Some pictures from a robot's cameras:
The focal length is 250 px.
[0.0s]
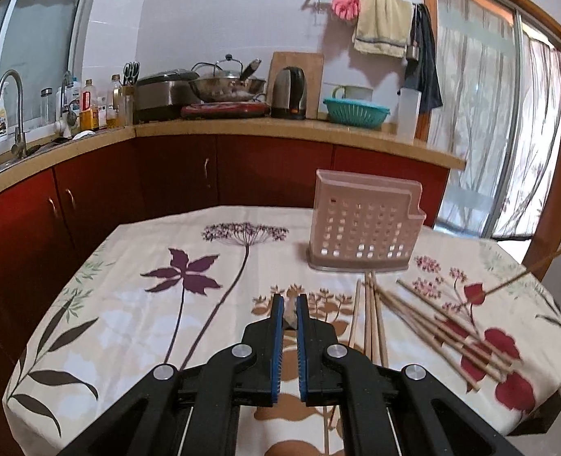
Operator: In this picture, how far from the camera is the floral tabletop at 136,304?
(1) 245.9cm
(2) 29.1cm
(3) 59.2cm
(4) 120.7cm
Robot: 2
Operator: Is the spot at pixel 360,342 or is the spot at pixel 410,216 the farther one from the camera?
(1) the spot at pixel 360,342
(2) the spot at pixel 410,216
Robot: 2
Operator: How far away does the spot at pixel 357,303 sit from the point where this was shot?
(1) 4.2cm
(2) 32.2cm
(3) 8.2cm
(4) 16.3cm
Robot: 2
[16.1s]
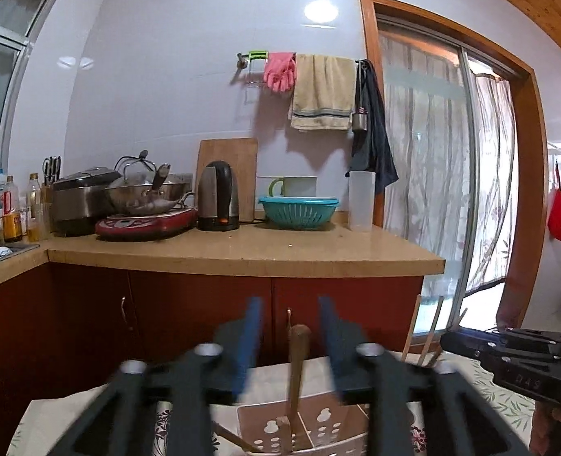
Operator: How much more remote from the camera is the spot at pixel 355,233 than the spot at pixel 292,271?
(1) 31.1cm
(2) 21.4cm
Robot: 1
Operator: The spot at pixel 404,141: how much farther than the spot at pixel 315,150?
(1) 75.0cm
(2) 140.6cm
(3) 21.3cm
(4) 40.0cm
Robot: 3
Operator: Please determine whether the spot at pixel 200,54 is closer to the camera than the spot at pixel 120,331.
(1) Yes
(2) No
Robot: 2
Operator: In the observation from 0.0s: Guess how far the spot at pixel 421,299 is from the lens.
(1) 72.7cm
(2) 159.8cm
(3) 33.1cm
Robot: 3
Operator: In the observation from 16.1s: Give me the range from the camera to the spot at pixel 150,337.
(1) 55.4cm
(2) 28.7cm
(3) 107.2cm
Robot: 1
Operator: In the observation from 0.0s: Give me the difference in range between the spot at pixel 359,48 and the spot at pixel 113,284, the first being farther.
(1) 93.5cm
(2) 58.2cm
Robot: 2
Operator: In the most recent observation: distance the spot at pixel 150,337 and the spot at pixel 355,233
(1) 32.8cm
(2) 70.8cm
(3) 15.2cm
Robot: 2
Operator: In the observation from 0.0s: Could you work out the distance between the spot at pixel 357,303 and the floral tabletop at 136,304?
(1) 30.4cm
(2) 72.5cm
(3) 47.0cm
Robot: 1
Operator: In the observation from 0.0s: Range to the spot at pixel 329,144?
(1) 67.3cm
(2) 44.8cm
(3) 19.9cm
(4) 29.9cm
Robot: 1
